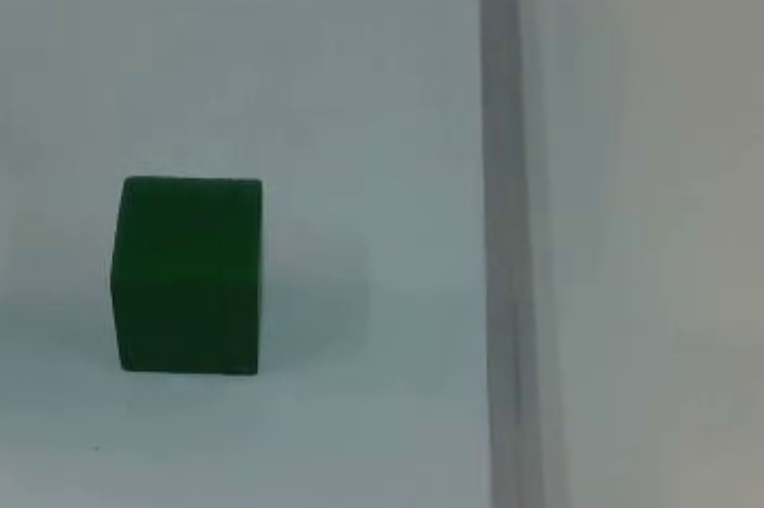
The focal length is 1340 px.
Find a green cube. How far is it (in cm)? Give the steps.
Position in the image: (183, 278)
Edge pixels: (186, 179), (186, 372)
Apparent size = 372 - 179 = 193 px
Real size ≈ 6.7 cm
Depth = focal length · real size / apparent size = 1340 · 6.7 / 193 = 46.5 cm
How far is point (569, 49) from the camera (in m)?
0.57
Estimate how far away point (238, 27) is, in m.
0.59
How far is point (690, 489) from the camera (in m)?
0.43
